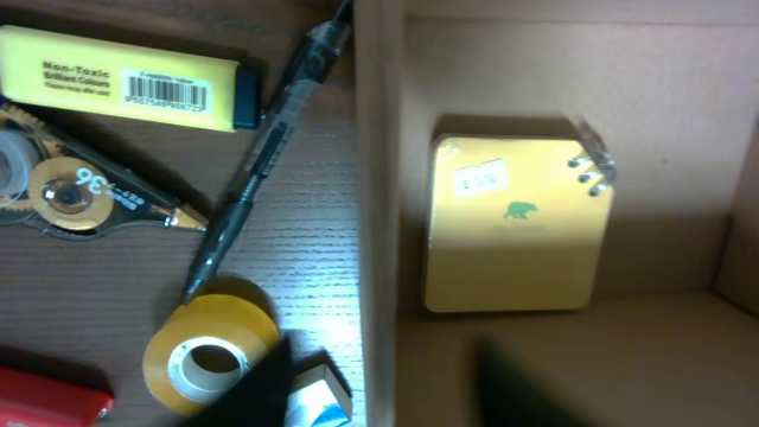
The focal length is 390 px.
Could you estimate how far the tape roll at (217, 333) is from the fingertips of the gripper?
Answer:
about 9.7 centimeters
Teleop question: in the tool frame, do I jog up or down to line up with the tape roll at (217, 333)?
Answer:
down
